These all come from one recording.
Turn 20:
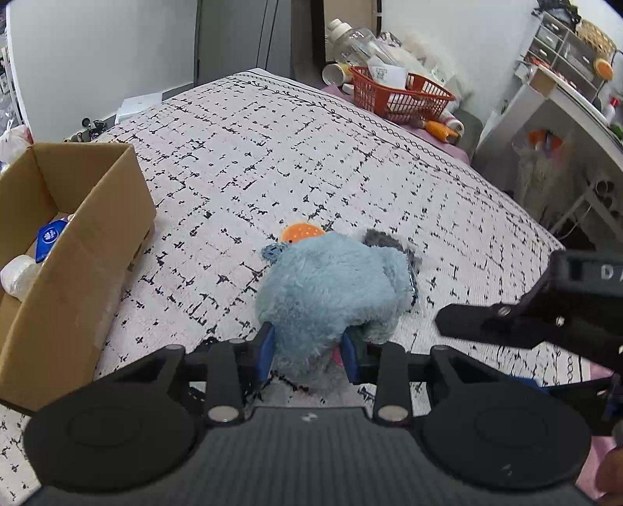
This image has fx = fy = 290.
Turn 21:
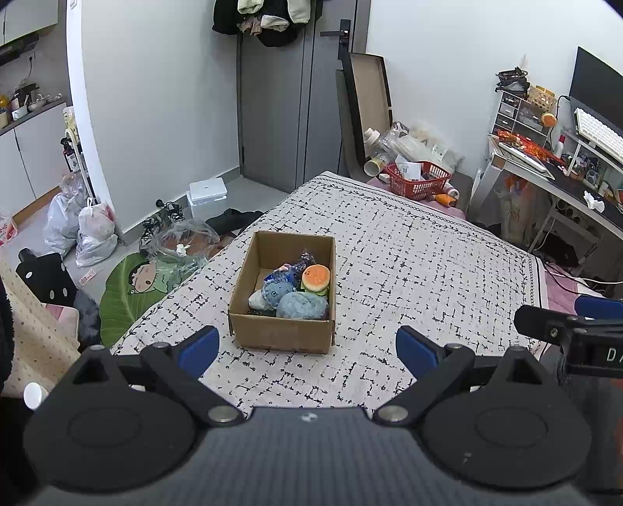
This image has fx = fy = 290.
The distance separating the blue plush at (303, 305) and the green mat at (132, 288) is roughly 39.9 inches.
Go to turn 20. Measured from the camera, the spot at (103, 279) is 6.6 inches away.
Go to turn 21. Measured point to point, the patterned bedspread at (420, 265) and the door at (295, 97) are 46.8 inches apart.
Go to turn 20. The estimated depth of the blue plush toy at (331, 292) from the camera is 5.5 inches.
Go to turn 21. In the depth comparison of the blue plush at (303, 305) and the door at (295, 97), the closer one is the blue plush.
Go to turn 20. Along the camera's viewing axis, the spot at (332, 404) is 7.2 inches out.
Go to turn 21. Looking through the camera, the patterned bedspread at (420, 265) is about 24.8 inches away.
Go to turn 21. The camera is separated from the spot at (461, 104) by 37.8 inches.
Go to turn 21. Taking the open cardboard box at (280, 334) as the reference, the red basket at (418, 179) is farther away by 17.7 inches.
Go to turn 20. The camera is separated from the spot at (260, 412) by 2.4 inches.
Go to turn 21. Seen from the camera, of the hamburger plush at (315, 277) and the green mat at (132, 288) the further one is the green mat.
